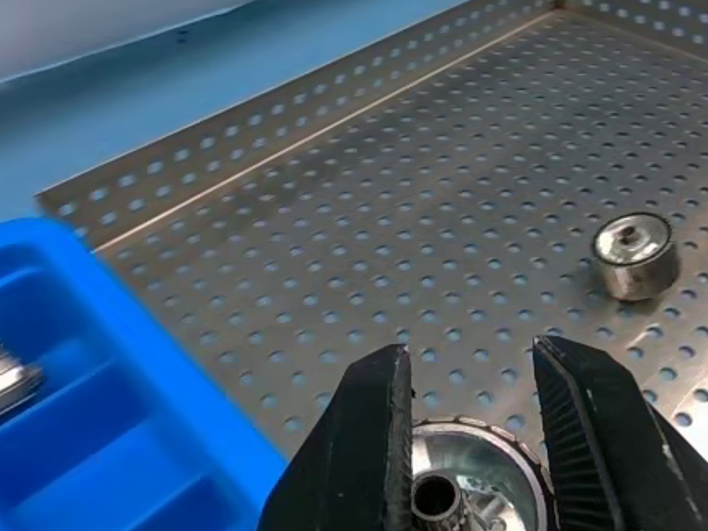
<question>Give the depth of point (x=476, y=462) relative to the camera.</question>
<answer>The depth is 10 centimeters.</answer>
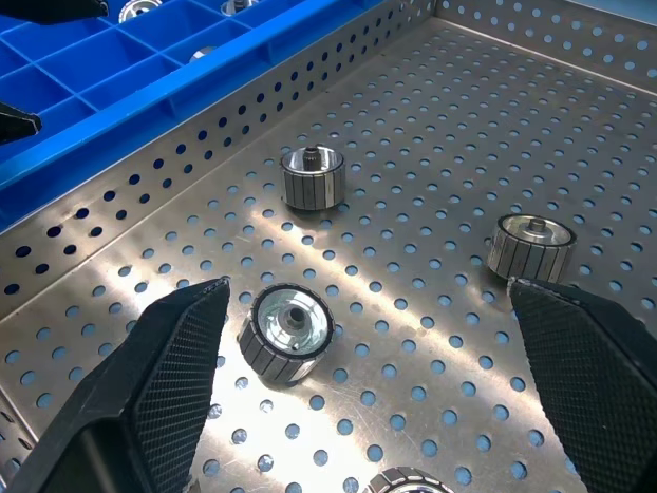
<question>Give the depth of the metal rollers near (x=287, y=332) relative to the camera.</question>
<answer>The depth is 18 centimeters.</answer>
